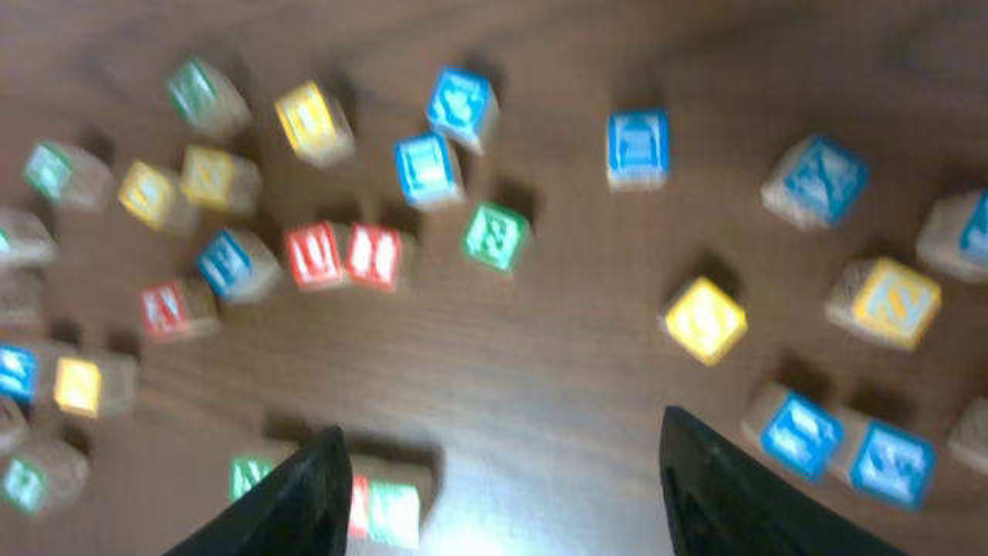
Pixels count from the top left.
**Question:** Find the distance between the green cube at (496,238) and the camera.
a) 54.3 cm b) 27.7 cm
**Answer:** b

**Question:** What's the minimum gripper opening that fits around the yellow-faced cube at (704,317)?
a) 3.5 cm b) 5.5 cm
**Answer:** a

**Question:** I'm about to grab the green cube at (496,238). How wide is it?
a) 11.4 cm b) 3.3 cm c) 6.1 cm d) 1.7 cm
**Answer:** b

